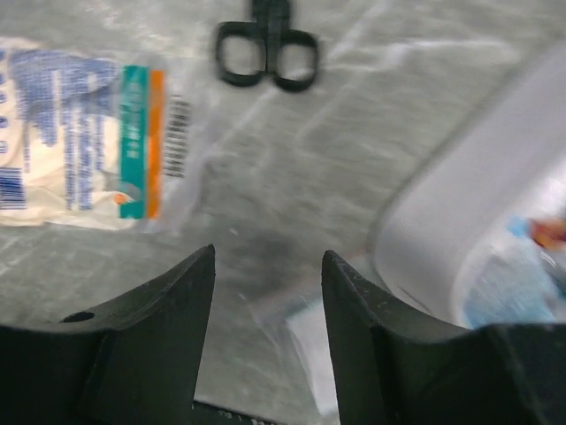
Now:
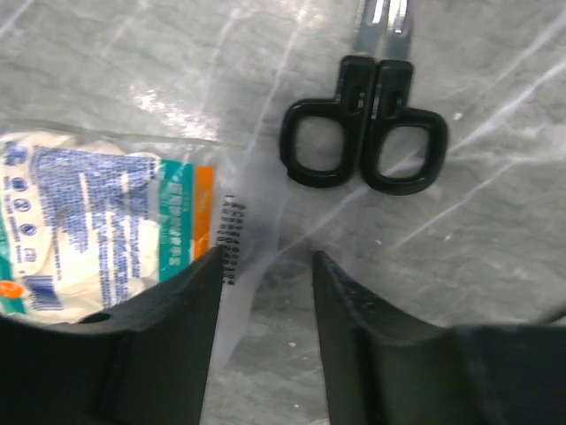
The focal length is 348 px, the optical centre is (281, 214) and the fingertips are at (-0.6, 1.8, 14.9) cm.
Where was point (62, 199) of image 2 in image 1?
[35, 95]
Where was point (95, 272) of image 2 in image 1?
[61, 165]
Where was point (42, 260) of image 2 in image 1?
[12, 152]
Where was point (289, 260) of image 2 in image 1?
[223, 150]
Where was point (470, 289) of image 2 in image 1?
[354, 167]
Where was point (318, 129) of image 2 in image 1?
[237, 45]
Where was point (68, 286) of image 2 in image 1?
[35, 178]
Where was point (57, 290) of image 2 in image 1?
[23, 183]
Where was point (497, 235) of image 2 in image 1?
[363, 123]
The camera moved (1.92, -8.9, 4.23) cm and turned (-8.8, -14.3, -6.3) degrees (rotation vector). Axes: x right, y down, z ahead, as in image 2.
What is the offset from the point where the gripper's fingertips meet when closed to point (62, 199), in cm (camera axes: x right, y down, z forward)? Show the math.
Same point in image 1: (35, 95)
Lens distortion: small
Corrected for the turn = (35, 95) rotated by (8.8, 14.3, 6.3) degrees = (152, 31)
Shift in y = 31 - 199 = -168 px
Pixels from centre = 31 - 214 = -183 px
Depth = (focal length * move down - pixels from centre * move ahead) / shift = (348 * (-8.9) - (-183) * 4.23) / (-168) = (-3097.2 - (-774.09)) / (-168) = -2323.11 / (-168) = 13.8 cm
Right of the camera ~ -8.8 cm
Down from the camera ~ -0.6 cm
From the fingertips = (right, down, depth) - fingertips = (-8.8, -0.6, 13.8) - (-0.6, 1.8, 14.9) = (-8.2, -2.4, -1.1) cm
Between the fingers? no
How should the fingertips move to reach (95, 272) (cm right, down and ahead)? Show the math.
Same point in image 1: (61, 165)
Lens distortion: small
Corrected for the turn = (61, 165) rotated by (8.8, 14.3, 6.3) degrees = (171, 100)
Shift in y = 100 - 272 = -172 px
Pixels from centre = 100 - 214 = -114 px
Depth = (focal length * move down - pixels from centre * move ahead) / shift = (348 * (-8.9) - (-114) * 4.23) / (-172) = (-3097.2 - (-482.22)) / (-172) = -2614.98 / (-172) = 15.2 cm
Right of the camera ~ -8.3 cm
Down from the camera ~ 2.5 cm
From the fingertips = (right, down, depth) - fingertips = (-8.3, 2.5, 15.2) - (-0.6, 1.8, 14.9) = (-7.7, 0.7, 0.3) cm
Between the fingers? no
